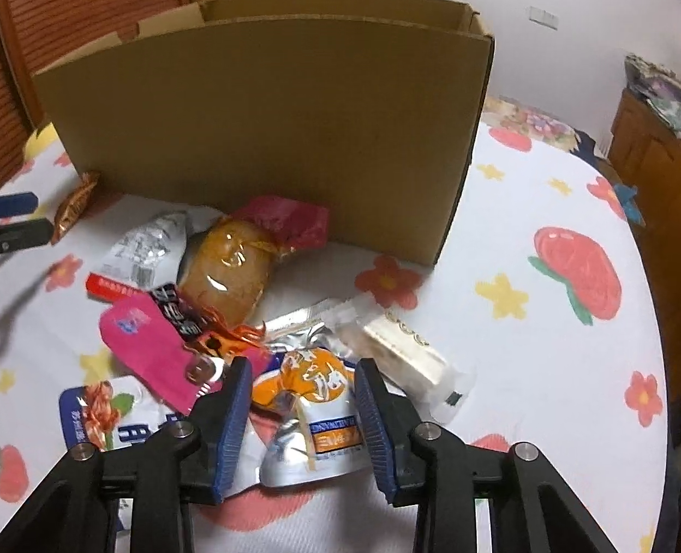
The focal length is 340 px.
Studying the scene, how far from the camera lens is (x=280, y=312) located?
163 millimetres

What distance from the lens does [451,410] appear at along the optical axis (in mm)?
127

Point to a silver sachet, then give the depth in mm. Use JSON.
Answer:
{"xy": [147, 252], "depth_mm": 163}

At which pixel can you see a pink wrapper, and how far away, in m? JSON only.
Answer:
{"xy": [152, 350], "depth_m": 0.119}

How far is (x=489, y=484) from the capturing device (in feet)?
0.21

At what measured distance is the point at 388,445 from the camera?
3.01 inches

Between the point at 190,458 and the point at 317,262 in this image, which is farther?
the point at 317,262

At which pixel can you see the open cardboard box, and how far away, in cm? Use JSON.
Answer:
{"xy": [272, 137], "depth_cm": 14.4}

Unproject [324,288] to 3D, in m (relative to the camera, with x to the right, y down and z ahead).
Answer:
(-0.008, 0.006, 0.172)

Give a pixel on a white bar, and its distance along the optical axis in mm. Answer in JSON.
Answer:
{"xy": [406, 355], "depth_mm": 131}

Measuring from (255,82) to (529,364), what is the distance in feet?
0.60

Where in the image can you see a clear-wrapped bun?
[226, 268]

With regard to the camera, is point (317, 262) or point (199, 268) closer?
point (199, 268)

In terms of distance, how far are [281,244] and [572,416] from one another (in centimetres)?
17.2

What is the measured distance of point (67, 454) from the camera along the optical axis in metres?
0.06

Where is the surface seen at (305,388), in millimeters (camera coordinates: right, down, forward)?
(-12, 42, 121)

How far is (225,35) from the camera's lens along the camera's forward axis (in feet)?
0.34

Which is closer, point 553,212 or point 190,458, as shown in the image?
point 190,458

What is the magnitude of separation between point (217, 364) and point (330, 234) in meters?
0.10

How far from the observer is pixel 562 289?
0.573 feet

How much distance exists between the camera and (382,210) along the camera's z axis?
0.16m

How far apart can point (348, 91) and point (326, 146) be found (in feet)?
0.10
